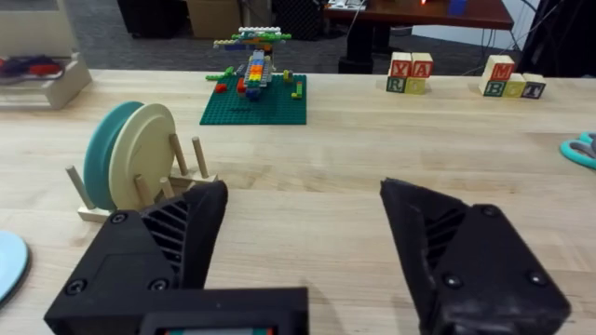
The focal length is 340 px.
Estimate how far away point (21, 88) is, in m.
0.534
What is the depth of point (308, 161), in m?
0.447
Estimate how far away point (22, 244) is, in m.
0.341
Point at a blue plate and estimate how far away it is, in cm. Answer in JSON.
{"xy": [98, 156], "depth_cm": 30.2}
